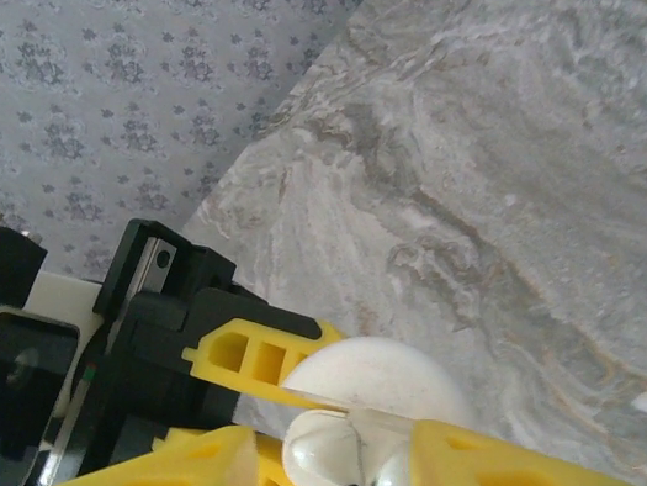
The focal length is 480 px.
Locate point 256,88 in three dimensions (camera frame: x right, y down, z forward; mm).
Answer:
(-92, -213, 675)

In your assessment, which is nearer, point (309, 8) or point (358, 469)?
point (358, 469)

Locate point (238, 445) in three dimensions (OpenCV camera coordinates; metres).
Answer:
(-0.014, 0.034, 0.080)

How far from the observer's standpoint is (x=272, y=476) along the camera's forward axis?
0.408 feet

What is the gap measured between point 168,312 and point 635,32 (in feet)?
1.431

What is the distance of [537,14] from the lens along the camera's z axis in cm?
46.1

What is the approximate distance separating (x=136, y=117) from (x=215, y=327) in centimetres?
54.0

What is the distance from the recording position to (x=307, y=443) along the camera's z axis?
4.50 inches

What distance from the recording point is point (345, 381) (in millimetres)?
104

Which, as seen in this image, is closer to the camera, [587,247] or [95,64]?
[587,247]

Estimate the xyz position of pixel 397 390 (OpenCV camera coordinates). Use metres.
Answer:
(0.016, 0.031, 0.100)

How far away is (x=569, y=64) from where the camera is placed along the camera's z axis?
0.415m

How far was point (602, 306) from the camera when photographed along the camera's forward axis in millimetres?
315

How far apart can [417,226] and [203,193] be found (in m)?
0.381

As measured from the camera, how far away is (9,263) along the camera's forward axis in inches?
4.14

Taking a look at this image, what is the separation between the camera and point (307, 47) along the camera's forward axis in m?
0.688

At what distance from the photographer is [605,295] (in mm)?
317

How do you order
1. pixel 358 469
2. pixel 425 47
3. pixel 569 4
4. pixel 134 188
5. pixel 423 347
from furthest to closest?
1. pixel 134 188
2. pixel 425 47
3. pixel 569 4
4. pixel 423 347
5. pixel 358 469

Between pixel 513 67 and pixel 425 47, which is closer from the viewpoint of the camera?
pixel 513 67

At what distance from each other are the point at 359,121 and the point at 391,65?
7.5 centimetres

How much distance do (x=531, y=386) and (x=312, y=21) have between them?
1.831ft

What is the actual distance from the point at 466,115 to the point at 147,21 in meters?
0.380

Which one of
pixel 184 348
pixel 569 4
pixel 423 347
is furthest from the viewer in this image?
pixel 569 4
